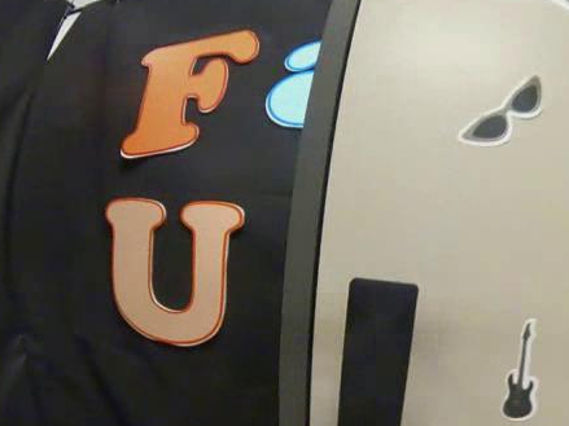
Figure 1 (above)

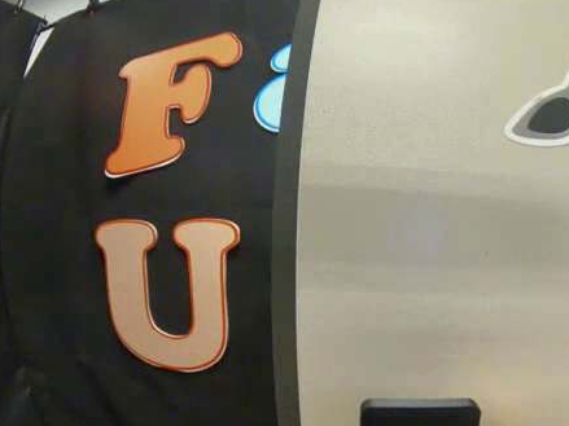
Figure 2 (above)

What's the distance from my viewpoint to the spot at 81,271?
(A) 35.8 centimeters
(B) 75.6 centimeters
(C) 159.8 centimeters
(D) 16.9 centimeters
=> (B) 75.6 centimeters
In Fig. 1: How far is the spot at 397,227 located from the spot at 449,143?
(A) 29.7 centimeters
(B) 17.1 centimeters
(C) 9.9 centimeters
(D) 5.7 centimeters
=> (D) 5.7 centimeters
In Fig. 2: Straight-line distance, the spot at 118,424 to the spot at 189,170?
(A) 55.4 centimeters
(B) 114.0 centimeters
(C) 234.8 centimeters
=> (A) 55.4 centimeters
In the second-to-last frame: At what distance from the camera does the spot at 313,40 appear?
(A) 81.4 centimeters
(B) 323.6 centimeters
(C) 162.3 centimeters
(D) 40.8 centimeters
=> (A) 81.4 centimeters
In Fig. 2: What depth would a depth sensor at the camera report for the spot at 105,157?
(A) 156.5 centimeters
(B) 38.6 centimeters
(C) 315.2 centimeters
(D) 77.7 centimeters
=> (D) 77.7 centimeters
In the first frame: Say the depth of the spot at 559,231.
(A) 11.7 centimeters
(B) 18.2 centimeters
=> (B) 18.2 centimeters
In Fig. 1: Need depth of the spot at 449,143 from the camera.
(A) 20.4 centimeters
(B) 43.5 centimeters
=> (A) 20.4 centimeters
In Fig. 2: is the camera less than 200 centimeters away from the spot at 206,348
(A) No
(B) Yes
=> (B) Yes
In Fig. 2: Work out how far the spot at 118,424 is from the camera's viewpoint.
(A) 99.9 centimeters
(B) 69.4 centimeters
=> (B) 69.4 centimeters
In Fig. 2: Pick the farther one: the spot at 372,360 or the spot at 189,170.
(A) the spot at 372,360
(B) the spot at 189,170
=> (B) the spot at 189,170
